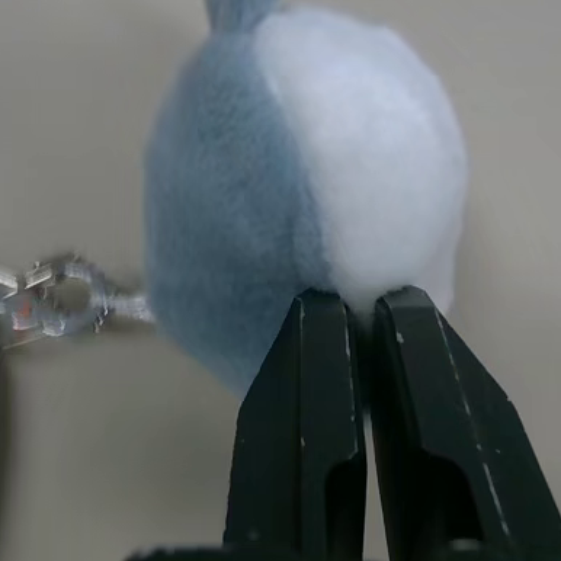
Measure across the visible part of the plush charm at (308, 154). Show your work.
Actual size: about 5.7 cm
Edges: (151, 134), (467, 175)
Size in the image = sqrt((467 - 151)^2 + (175 - 134)^2) = 319 px
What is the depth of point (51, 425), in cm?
13.2
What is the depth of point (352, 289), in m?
0.085
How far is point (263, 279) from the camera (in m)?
0.094
